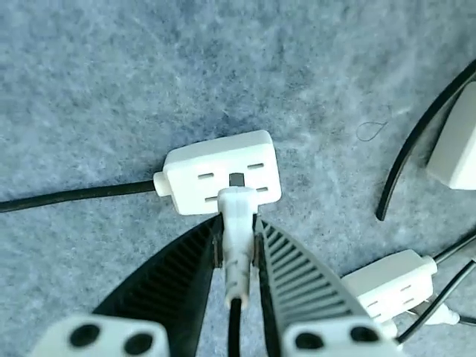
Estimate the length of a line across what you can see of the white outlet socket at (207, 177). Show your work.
Real span ≈ 6.4 cm
Edges: (155, 187), (277, 164)
Apparent span = sqrt((277 - 155)^2 + (187 - 164)^2) = 124 px
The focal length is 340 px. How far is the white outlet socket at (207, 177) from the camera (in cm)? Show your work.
Distance = focal length * real span / apparent span = 340 * 6.4 / 124 = 17.5 cm
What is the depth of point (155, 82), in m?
0.156
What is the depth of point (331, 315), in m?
0.082
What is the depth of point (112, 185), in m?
0.176
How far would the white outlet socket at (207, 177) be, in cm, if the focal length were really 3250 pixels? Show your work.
Distance = focal length * real span / apparent span = 3250 * 6.4 / 124 = 167.7 cm
